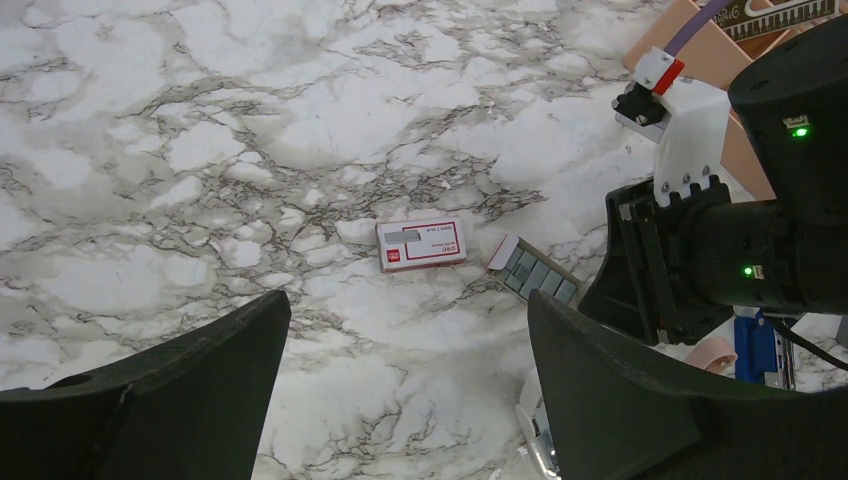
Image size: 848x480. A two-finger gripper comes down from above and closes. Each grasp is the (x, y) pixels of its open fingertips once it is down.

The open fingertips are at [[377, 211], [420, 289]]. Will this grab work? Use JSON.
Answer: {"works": true}

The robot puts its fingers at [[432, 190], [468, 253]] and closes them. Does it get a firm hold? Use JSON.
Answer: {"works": false, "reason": "finger_hits_object"}

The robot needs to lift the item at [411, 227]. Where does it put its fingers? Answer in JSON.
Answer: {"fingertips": [[415, 212], [425, 281]]}

